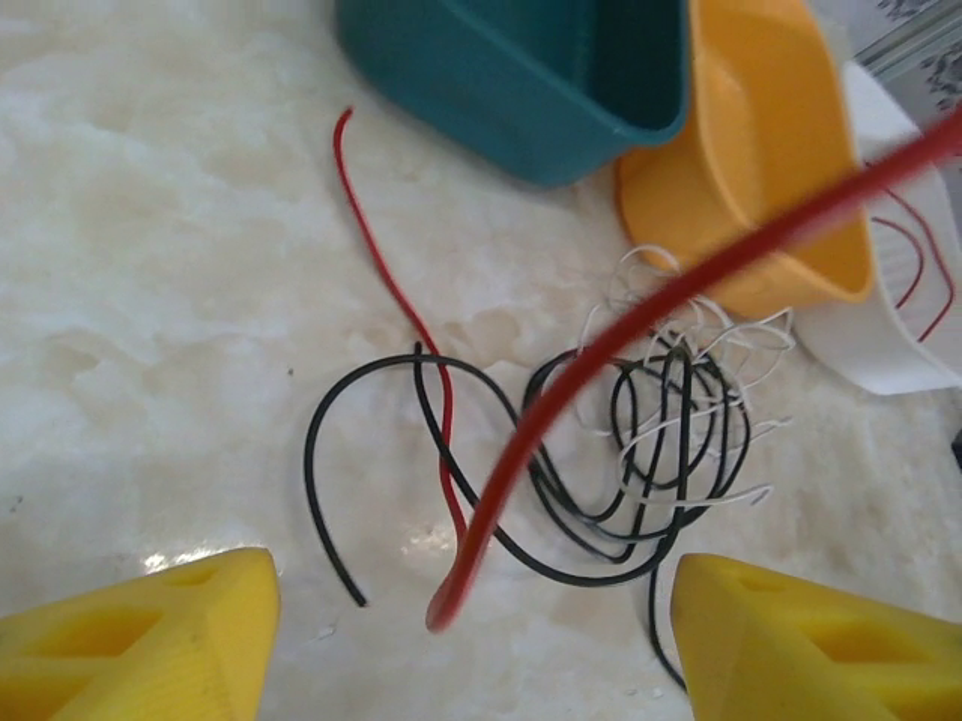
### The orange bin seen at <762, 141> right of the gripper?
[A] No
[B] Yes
[B]

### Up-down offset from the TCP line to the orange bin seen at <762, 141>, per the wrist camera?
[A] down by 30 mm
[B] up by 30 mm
[B]

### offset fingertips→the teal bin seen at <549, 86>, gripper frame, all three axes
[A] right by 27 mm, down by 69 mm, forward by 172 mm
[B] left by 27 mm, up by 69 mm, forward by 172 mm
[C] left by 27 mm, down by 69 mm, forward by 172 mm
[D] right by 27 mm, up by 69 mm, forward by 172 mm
[D]

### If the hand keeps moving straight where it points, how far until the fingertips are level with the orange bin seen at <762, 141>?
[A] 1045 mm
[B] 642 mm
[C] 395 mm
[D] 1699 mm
[C]

